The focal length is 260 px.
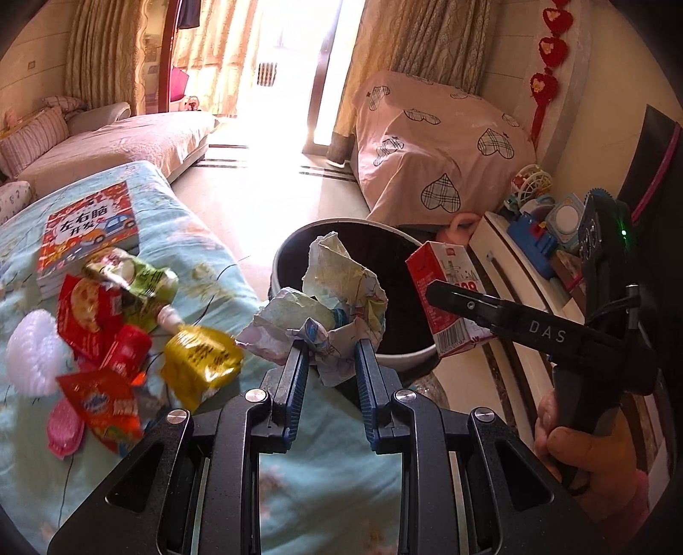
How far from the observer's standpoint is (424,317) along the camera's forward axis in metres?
0.312

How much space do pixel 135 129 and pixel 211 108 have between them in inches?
84.84

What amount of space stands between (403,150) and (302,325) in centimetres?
111.2

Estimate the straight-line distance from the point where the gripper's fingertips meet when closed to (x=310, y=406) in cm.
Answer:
7.6

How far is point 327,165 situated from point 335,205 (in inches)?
26.28

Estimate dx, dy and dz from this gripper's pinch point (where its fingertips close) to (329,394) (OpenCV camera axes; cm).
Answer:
(0.1, 5.2, 5.7)

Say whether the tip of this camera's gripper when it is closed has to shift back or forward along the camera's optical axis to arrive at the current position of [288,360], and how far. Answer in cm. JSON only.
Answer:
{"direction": "back", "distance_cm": 3.1}

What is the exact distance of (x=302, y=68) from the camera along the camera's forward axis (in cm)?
241.5

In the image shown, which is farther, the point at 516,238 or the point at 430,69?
the point at 430,69

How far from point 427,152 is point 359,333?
117.1cm

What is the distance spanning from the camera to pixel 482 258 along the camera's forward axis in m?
1.081

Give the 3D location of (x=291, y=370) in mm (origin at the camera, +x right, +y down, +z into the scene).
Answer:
(-14, 33, 93)

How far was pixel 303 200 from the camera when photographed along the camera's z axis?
145.0 cm

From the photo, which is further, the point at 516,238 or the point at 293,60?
the point at 293,60

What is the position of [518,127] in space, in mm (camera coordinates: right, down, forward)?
(1037, -833, 977)

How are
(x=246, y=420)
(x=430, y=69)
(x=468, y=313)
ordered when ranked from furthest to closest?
(x=430, y=69) → (x=468, y=313) → (x=246, y=420)

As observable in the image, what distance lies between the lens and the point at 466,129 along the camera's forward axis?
1.032 meters

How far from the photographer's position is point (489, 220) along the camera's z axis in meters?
1.036

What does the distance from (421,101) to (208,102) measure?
2832 millimetres

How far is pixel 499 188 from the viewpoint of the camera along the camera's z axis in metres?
1.004

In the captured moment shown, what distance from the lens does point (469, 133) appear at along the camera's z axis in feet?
3.337

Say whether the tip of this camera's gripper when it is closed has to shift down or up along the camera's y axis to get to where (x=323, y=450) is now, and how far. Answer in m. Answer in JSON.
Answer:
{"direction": "down", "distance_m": 0.084}

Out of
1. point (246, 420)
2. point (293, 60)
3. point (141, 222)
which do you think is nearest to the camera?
point (246, 420)

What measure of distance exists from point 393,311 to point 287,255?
0.176 meters

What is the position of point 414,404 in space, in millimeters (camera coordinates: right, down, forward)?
(26, 38, 72)

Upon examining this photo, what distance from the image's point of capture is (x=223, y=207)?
1.266 m

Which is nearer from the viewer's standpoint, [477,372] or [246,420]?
[246,420]
